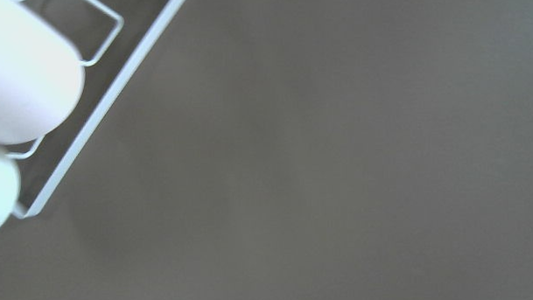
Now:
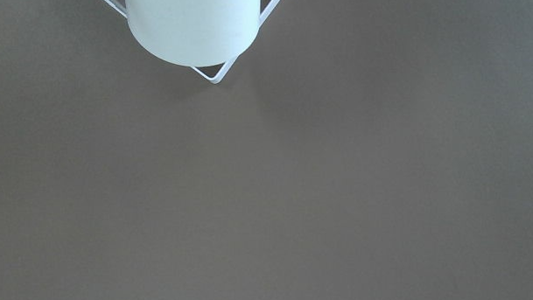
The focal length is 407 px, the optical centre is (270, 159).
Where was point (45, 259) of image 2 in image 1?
out of view
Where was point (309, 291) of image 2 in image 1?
out of view
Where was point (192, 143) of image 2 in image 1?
out of view
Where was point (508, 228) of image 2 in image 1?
out of view
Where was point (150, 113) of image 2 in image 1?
out of view
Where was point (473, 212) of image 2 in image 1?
out of view
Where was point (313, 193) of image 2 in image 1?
out of view
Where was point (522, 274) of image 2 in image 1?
out of view
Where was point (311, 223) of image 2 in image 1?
out of view
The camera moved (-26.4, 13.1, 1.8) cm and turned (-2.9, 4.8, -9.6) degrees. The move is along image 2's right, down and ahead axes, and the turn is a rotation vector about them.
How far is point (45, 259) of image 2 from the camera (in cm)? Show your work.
Same point in image 1: out of view, so can't triangulate
Estimated depth ≈ 32.8 cm
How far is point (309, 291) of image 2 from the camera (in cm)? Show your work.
Same point in image 1: out of view, so can't triangulate
Estimated depth ≈ 31.3 cm
